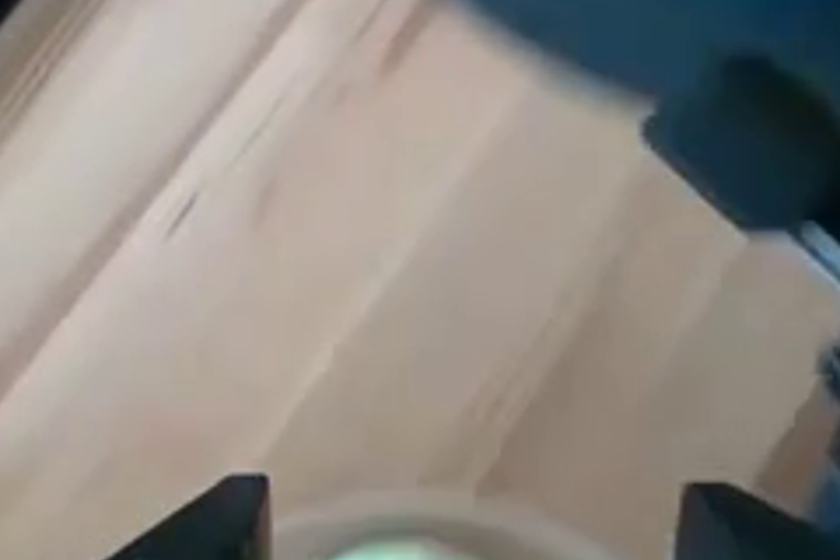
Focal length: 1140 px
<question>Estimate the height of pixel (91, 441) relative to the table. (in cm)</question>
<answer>0.0 cm.</answer>
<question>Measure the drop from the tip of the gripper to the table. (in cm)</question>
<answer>26.2 cm.</answer>
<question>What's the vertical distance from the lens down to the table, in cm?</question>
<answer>37.3 cm.</answer>
